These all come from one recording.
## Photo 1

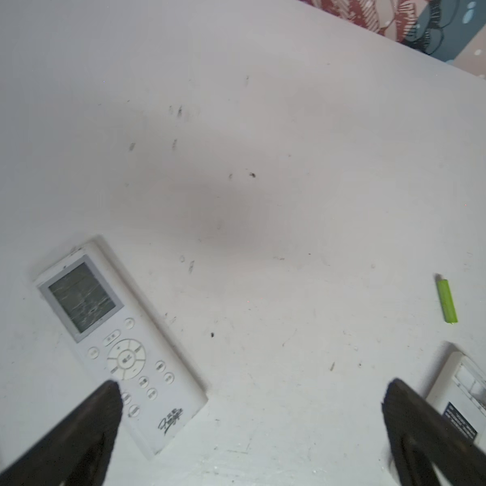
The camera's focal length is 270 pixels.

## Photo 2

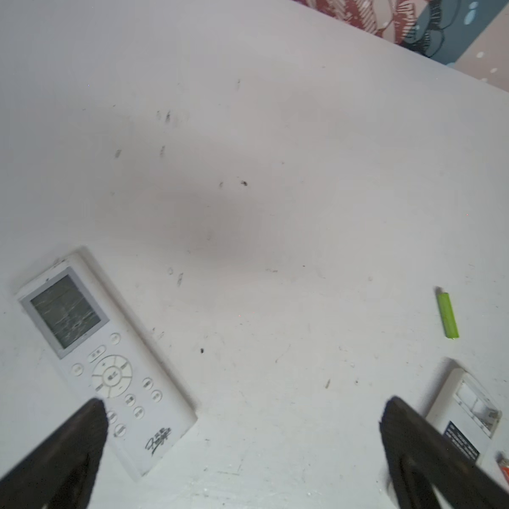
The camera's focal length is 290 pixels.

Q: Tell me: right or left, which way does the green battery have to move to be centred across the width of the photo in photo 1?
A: left
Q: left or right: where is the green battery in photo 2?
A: right
